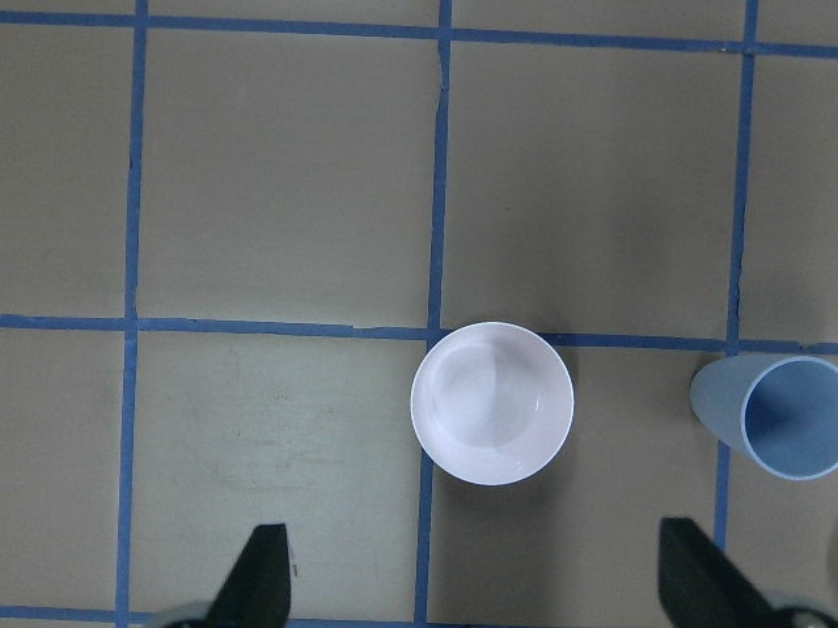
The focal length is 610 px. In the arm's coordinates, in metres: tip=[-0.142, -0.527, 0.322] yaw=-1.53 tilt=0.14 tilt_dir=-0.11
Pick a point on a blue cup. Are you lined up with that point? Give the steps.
Blue cup: pixel (783, 420)
Spot straight below the gripper: (434, 398)
Error right in the picture: about 0.255 m
Error up in the picture: about -0.018 m
Picture right, in the arm's axes = (cos(yaw), sin(yaw)) = (cos(-1.53), sin(-1.53)) = (0.041, -0.999)
Picture up, in the arm's axes = (-sin(yaw), cos(yaw)) = (0.999, 0.041)
Move = error right * picture right + error up * picture up = 0.255 * (0.041, -0.999) + (-0.018) * (0.999, 0.041) = (-0.008, -0.255) m
Goal = tip + move = (-0.142, -0.527) + (-0.008, -0.255) = (-0.150, -0.782) m
Distance to move = sqrt((-0.008)^2 + (-0.255)^2) = 0.255 m
Lined up (within 0.02 m)? 0.255 >= 0.02, so no
